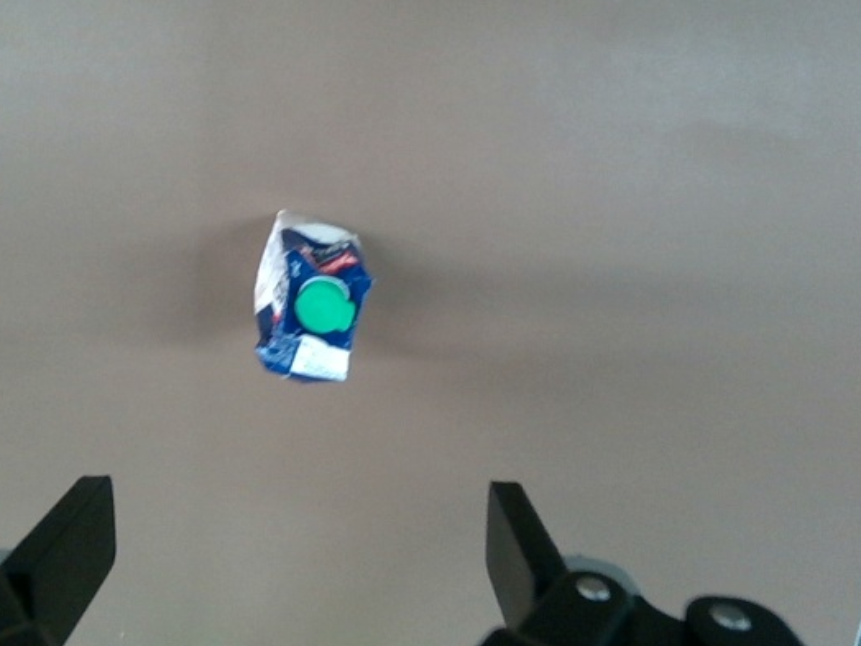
The physical width of the green cap comes out to 1.5 inches.
